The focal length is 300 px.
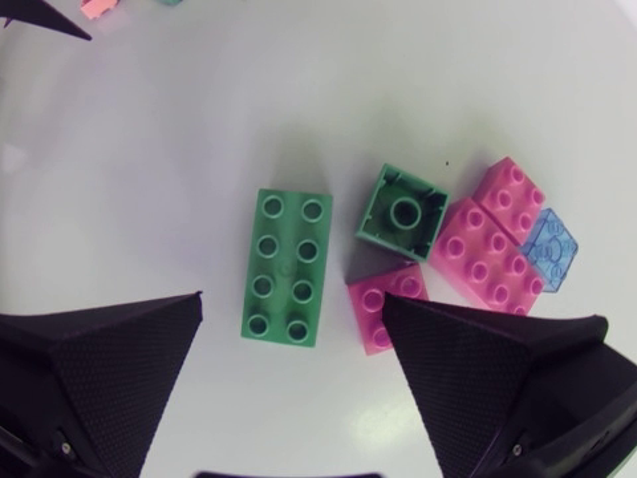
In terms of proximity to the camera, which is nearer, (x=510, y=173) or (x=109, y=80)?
(x=510, y=173)

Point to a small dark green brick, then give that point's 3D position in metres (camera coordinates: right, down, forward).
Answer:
(401,214), at (0.035, -0.010, 0.125)

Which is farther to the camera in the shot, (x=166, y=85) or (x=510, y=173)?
(x=166, y=85)

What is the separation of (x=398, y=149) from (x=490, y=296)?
3.29 inches

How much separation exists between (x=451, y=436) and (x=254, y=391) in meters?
0.10

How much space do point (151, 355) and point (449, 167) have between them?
0.498 ft

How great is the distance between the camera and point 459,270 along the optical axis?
0.390 feet

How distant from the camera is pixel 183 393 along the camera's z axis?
0.14 metres

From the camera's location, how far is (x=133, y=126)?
0.15 metres

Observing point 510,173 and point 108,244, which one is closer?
point 510,173

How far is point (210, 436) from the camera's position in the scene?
0.13m

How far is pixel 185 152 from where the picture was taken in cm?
14.6

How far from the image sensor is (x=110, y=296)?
0.14 m

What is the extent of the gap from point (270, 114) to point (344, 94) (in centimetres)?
4.1

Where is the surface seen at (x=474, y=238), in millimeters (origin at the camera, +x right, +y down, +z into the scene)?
(68, 0, 120)

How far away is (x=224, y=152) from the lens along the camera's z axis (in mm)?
145

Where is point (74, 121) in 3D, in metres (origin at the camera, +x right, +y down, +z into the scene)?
(-0.171, -0.082, 0.150)

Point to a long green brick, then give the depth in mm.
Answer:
(288, 267), 120 mm

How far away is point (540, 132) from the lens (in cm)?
14.4
